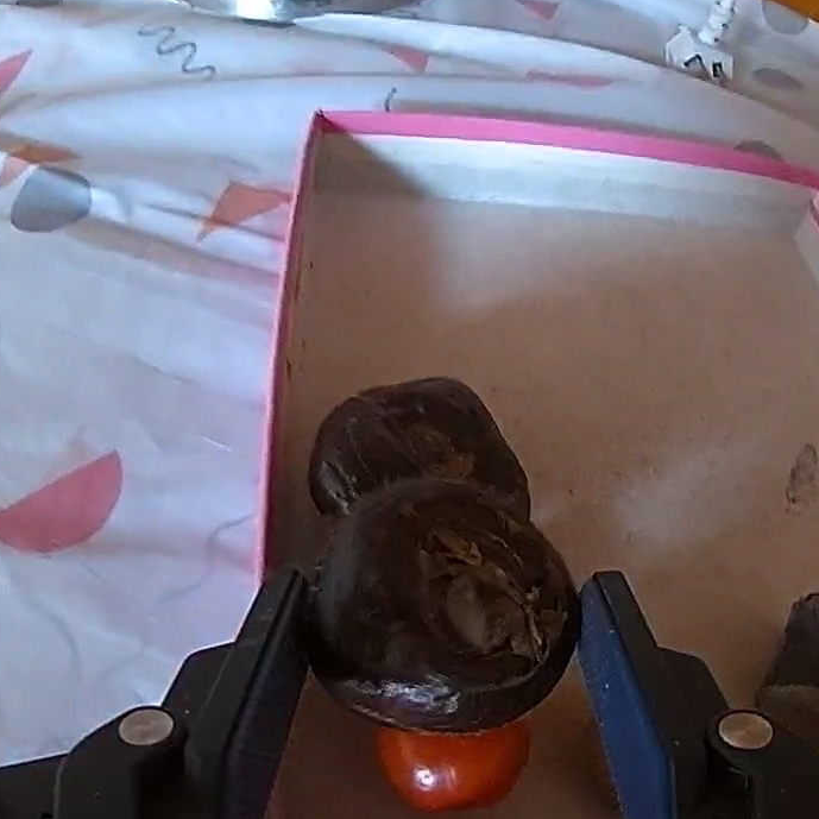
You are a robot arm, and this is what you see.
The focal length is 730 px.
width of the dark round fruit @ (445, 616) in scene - 0.040 m.
